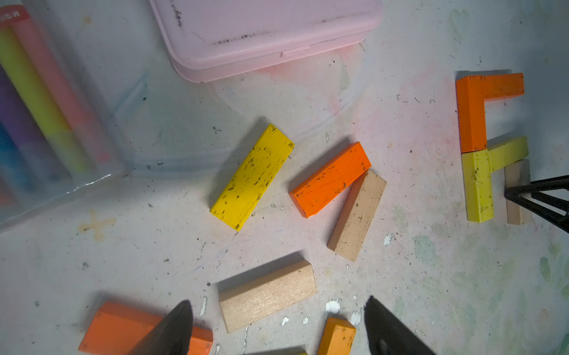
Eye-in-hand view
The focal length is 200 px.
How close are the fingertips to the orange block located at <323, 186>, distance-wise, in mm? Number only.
120
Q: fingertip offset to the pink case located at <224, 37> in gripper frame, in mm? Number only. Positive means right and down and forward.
[-40, -115, 117]
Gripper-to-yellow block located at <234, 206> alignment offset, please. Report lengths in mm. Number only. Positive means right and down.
[-37, 0]
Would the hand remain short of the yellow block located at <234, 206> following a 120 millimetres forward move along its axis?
No
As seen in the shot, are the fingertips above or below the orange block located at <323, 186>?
Below
